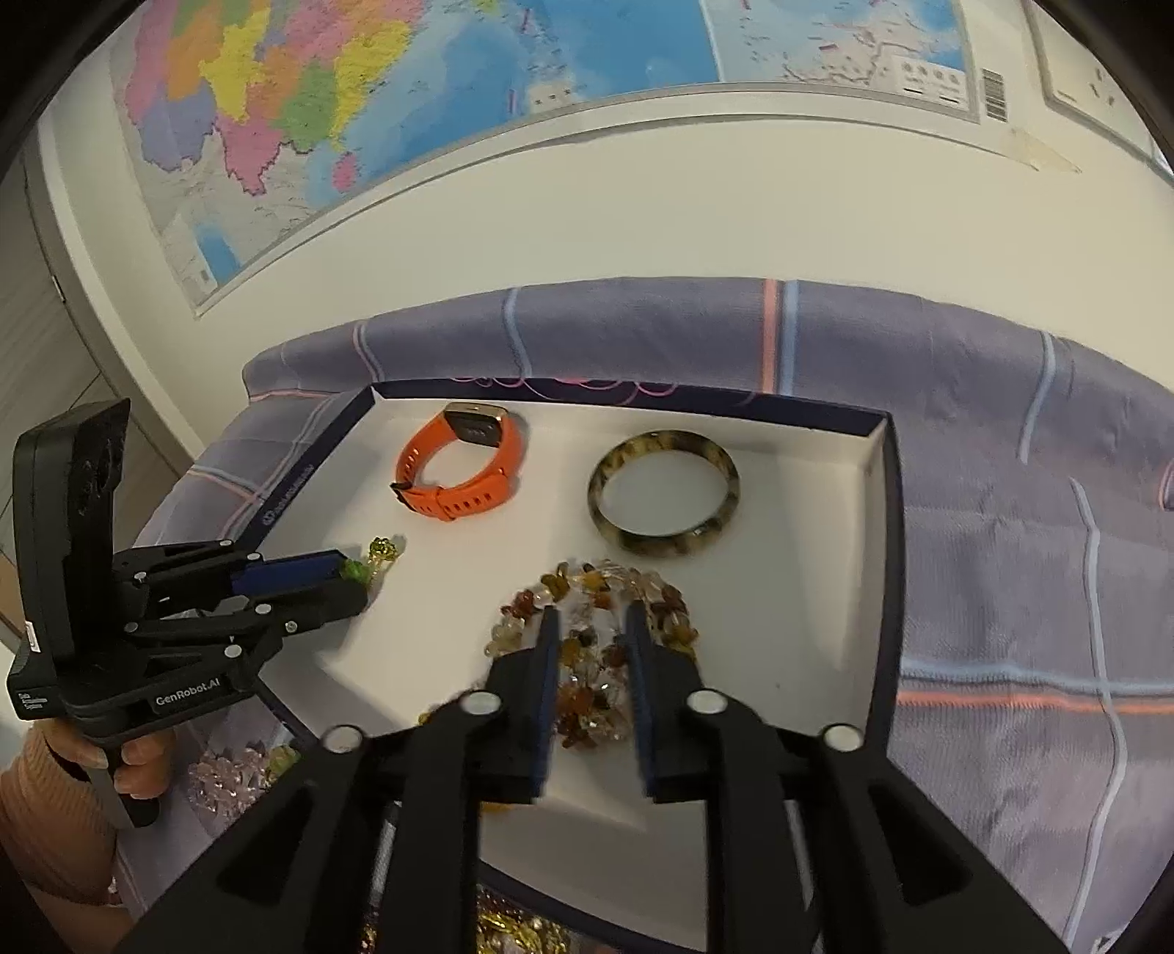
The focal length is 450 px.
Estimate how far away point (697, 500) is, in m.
0.178
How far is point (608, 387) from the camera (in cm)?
19.8
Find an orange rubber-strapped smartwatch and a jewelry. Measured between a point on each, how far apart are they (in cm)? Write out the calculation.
Orange rubber-strapped smartwatch: at (486, 425), depth ~ 21.7 cm
Jewelry: at (679, 544), depth ~ 16.1 cm
Difference across the image ~ 10.0 cm
Depth difference = 21.7 - 16.1 = 5.6 cm
Total distance = sqrt(difference across the image**2 + depth difference**2) = sqrt(10.0**2 + 5.6**2) = 11.5 cm
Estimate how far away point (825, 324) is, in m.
0.197
